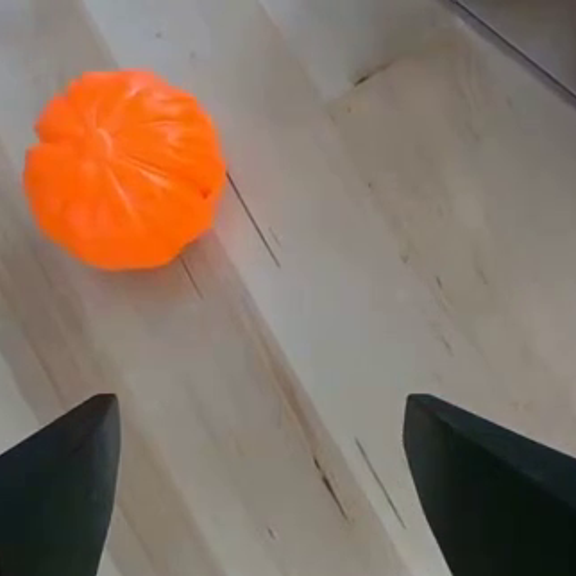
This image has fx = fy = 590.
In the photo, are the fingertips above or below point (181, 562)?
above
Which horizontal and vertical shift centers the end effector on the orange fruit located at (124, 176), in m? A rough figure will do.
0.03 to the left, then 0.04 up
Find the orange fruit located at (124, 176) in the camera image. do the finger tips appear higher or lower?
lower
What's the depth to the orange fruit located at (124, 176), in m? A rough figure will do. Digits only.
0.14
